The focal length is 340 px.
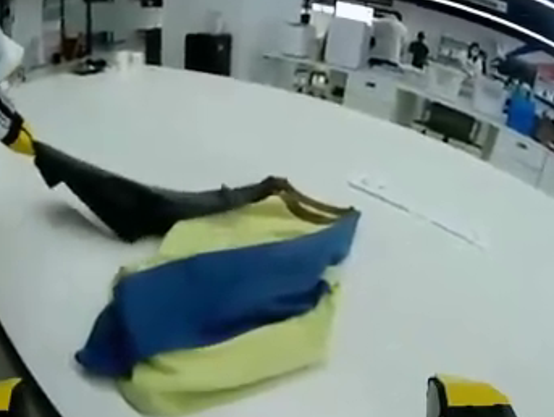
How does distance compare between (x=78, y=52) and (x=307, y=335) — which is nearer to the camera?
(x=307, y=335)

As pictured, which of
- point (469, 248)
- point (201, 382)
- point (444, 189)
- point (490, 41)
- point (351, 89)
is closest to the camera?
point (201, 382)

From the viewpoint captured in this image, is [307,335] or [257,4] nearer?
[307,335]

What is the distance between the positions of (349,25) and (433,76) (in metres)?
0.716

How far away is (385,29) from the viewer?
380.8 cm

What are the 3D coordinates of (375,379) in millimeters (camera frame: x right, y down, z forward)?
(98, 157, 285)

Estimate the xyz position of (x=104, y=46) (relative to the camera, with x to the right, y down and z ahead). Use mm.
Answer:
(-3110, -3158, 5340)

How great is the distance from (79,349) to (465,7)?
7.073 meters

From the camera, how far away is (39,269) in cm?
32.9

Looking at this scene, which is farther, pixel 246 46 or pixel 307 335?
pixel 246 46

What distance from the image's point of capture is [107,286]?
1.085ft

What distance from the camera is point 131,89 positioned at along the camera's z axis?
1.110m

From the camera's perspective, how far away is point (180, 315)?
0.289m

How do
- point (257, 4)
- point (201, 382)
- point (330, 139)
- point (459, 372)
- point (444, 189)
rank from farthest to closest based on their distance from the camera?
point (257, 4) → point (330, 139) → point (444, 189) → point (459, 372) → point (201, 382)

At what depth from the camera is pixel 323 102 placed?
1.193m

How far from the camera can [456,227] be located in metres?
0.562

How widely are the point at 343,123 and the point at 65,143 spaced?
751 mm

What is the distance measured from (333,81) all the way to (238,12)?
7.170ft

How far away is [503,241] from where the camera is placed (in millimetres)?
552

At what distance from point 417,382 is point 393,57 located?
4.488 m

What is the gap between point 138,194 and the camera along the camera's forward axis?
40.4 cm

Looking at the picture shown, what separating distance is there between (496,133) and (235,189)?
7.367 feet

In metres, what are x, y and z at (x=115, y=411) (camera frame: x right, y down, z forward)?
(-0.125, 0.162, 0.216)
